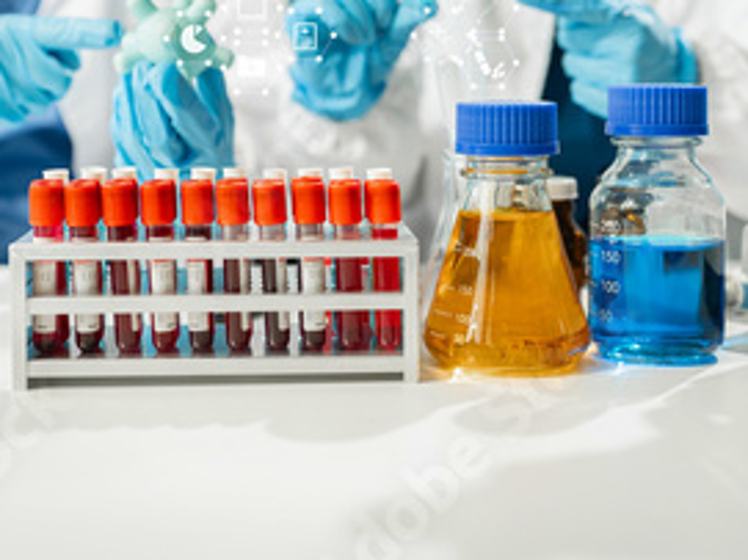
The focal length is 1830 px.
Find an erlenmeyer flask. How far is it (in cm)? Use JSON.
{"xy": [506, 252], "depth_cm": 97.1}
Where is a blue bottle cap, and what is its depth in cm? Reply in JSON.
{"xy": [658, 111], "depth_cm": 99.5}
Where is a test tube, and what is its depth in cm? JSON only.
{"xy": [200, 266], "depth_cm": 96.5}
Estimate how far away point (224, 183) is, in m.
0.978
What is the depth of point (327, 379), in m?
0.980
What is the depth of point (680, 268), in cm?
100.0
